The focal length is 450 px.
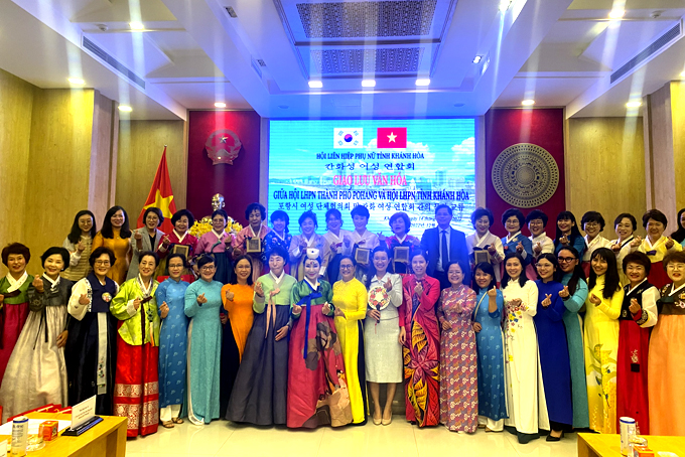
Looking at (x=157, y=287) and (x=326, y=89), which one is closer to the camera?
(x=157, y=287)

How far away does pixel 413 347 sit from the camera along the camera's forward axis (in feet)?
12.2

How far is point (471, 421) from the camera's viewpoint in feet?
11.5

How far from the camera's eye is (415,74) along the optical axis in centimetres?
550

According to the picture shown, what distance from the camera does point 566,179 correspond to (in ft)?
22.1

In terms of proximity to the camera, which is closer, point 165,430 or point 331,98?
point 165,430

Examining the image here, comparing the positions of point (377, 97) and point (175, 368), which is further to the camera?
point (377, 97)

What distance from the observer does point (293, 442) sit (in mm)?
3299

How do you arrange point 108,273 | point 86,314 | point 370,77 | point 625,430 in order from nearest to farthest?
point 625,430
point 86,314
point 108,273
point 370,77

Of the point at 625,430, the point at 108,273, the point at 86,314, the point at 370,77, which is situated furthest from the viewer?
the point at 370,77

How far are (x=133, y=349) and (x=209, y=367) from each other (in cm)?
59

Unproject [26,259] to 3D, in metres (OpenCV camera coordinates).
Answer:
(-2.37, 0.23, 3.40)

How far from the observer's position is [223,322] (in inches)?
149

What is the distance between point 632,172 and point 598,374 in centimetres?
441

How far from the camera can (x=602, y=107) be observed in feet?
20.5

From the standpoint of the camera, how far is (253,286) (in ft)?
12.7

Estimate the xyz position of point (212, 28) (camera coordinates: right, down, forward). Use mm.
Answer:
(-1235, -1894, 4293)

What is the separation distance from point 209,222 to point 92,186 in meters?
1.83

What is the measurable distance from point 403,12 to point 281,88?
2195 millimetres

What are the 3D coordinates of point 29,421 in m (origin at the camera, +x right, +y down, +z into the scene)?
(-1.61, 1.00, 2.34)

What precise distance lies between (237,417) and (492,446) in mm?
1919

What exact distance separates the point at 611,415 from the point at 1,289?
4513 millimetres

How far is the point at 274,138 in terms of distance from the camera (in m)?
7.22
